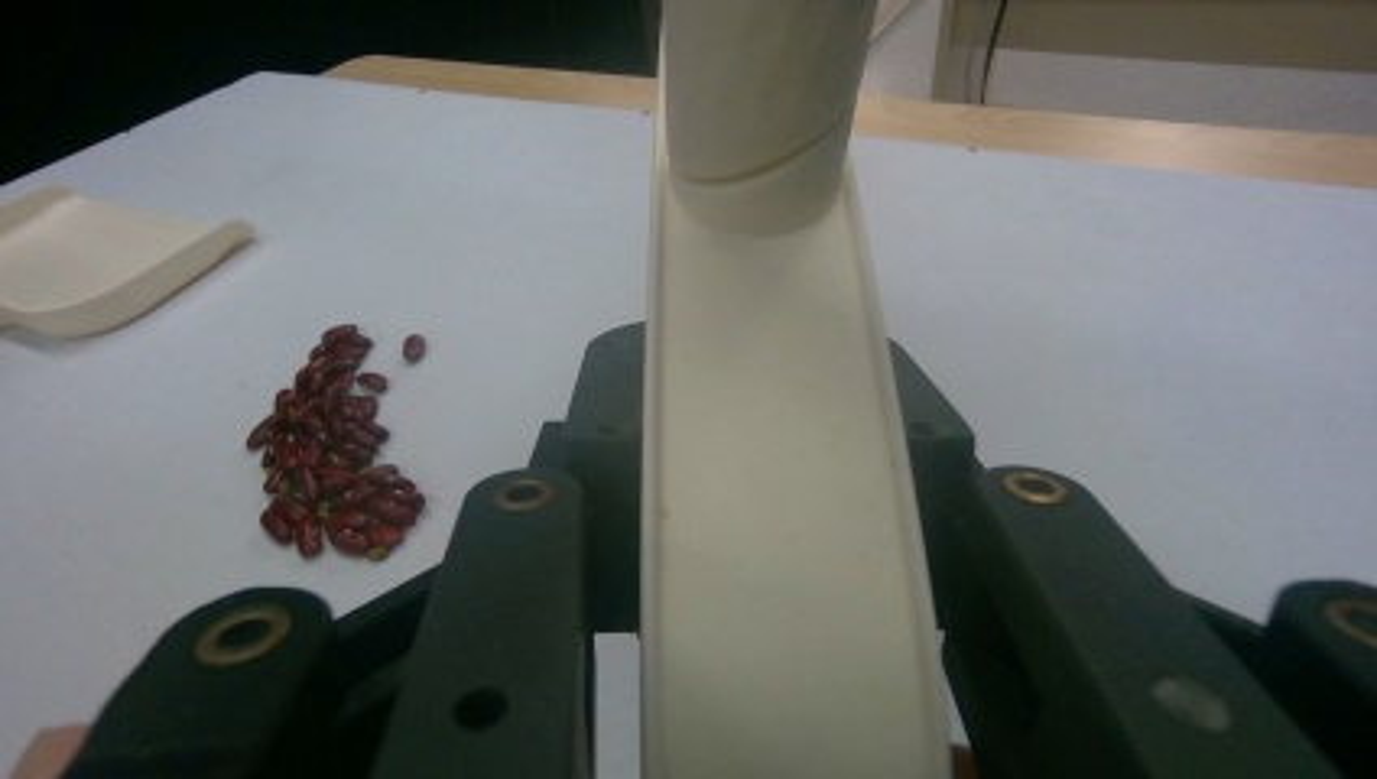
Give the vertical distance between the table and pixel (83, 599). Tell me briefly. Relative to the table, the height of pixel (83, 599) is 0.0 cm.
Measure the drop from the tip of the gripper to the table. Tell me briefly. The tool tip's height over the table is 9.7 cm.
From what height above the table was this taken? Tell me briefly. The camera is 18.0 cm above the table.
